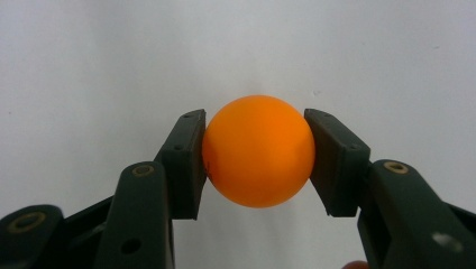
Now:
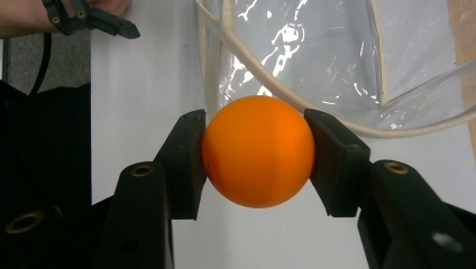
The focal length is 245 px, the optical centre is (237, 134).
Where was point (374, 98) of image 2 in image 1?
out of view
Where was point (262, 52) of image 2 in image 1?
out of view
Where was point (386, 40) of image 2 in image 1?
out of view
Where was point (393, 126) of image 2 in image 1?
out of view
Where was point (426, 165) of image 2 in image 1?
out of view
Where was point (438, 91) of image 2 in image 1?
out of view
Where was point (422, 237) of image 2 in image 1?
on the gripper
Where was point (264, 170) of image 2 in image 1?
moved
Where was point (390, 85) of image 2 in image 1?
out of view
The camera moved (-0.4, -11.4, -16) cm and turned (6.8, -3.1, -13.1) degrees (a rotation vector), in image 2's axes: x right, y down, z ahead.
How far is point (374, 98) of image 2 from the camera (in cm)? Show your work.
In image 1: out of view, so can't triangulate
Depth ≈ 32.2 cm
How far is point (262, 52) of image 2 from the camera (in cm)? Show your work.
In image 1: out of view, so can't triangulate
Depth ≈ 33.4 cm
